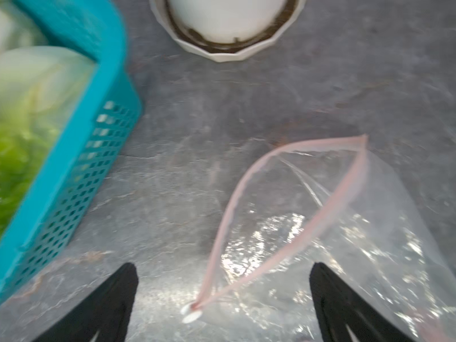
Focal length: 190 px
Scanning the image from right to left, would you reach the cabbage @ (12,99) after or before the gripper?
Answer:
After
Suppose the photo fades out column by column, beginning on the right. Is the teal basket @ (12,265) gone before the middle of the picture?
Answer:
No
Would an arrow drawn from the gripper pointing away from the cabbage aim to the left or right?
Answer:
Right
